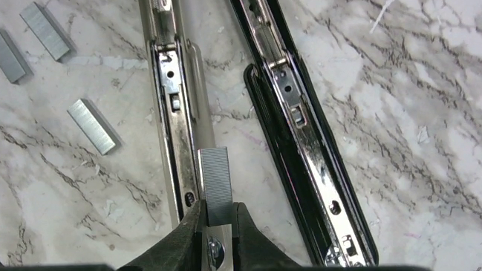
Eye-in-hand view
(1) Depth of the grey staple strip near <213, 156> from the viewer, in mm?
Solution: I'd say 147 millimeters.
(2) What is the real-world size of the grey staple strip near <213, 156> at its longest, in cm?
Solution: I'd say 3.5 centimeters.
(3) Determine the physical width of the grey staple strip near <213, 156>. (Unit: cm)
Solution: Best guess: 1.3 centimeters.
